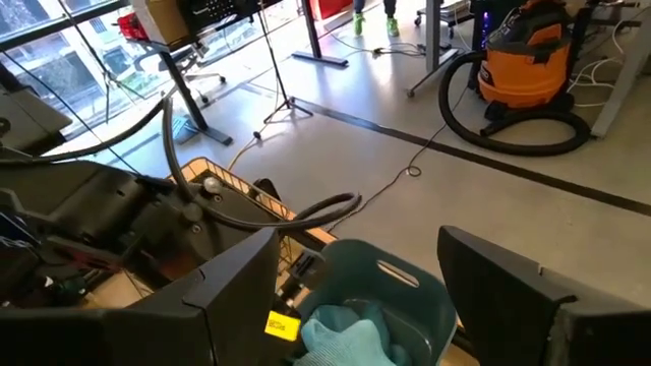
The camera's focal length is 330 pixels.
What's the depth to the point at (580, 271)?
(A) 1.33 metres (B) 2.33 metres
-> A
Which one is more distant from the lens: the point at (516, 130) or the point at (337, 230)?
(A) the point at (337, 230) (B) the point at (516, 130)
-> B
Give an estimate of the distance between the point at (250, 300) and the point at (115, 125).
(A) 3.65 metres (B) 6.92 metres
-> A
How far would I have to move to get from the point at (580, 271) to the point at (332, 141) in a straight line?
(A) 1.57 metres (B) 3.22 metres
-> A
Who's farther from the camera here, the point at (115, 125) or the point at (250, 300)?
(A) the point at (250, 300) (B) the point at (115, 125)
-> B
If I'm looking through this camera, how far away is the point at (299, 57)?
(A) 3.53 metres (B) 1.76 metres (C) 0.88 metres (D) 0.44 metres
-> A
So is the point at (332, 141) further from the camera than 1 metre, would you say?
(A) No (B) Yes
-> B
